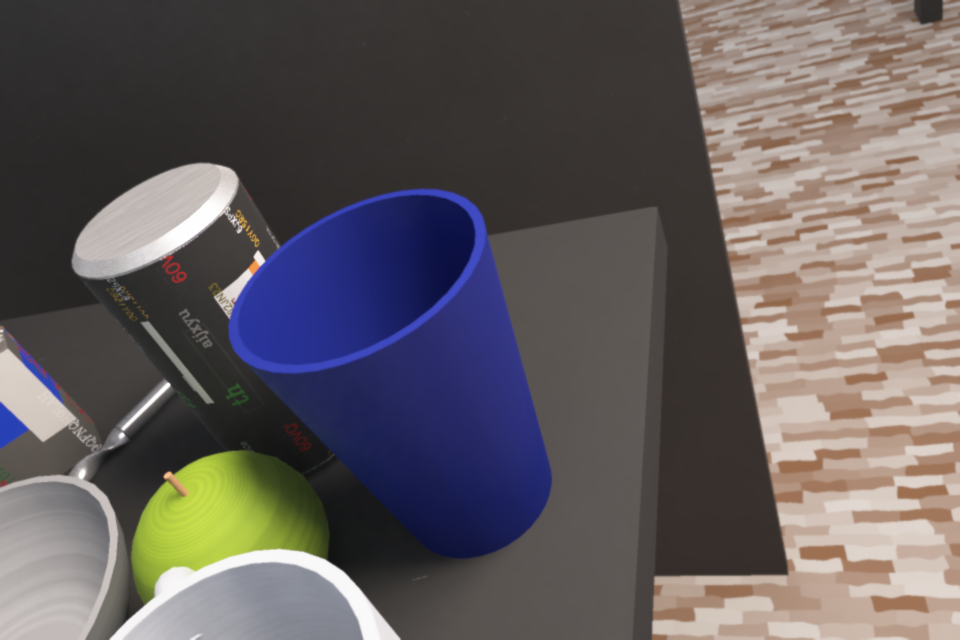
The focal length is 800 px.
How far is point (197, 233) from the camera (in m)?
0.271
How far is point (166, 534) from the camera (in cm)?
25.5
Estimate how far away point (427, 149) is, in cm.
63.9
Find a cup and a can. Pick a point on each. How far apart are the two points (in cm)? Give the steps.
Cup: pixel (415, 387), depth ≈ 21.6 cm
Can: pixel (186, 298), depth ≈ 27.8 cm
Difference across the image ≈ 8.8 cm
Depth difference = 27.8 - 21.6 = 6.2 cm
Straight-line distance = √(difference across the image² + depth difference²) = √(8.8² + 6.2²) = 10.8 cm
